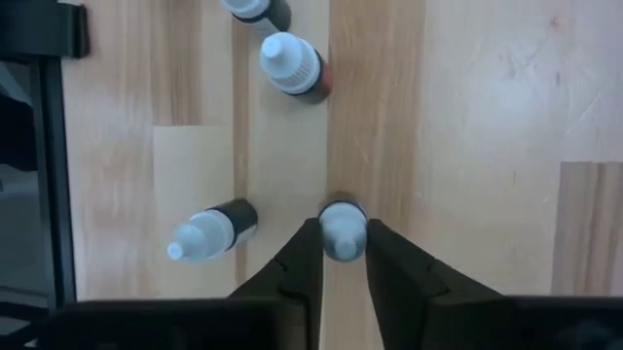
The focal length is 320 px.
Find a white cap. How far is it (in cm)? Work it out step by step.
Pixel: (290, 64)
Edge pixels: (270, 80), (308, 43)
Size in pixels = √((308 − 270)² + (80 − 43)²) = 53 px
Physical size ≈ 1.7 cm
Depth = focal length × physical size ÷ size in pixels = 320 × 1.7 ÷ 53 = 10.3 cm
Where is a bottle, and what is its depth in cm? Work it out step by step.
Pixel: (219, 227)
Edge pixels: (203, 212), (221, 255)
Size in pixels = √((221 − 203)² + (255 − 212)²) = 47 px
Physical size ≈ 1.8 cm
Depth = focal length × physical size ÷ size in pixels = 320 × 1.8 ÷ 47 = 12.3 cm
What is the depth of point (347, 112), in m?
0.13
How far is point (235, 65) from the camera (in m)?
0.14
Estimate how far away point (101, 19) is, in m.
0.16
